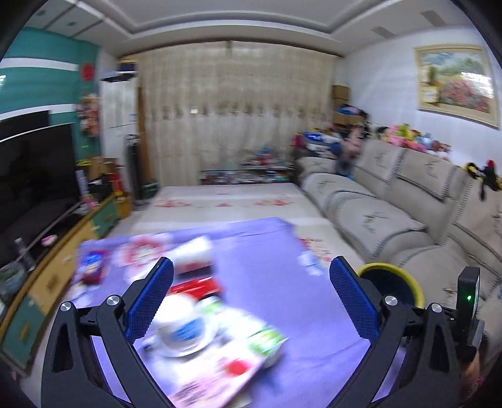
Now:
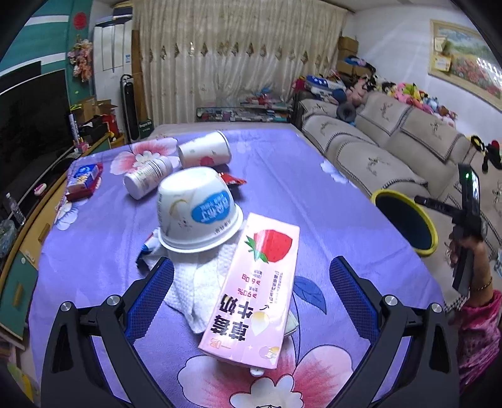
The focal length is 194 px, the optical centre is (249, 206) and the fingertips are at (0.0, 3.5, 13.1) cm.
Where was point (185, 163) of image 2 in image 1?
[178, 268]
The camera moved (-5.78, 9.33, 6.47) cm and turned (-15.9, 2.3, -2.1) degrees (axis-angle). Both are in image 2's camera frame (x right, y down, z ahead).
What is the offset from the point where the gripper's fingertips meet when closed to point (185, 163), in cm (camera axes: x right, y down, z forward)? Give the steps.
In image 1: (178, 268)
Lens distortion: too large to triangulate
Depth ≈ 32.2 cm
Right of the camera ≈ -11.2 cm
Down from the camera ≈ -7.5 cm
From the fingertips = (right, down, depth) - fingertips = (-11.2, -7.5, 32.2) - (0.0, 3.5, 13.1) = (-11.2, -11.0, 19.1) cm
Is that point where the fingertips would close? no
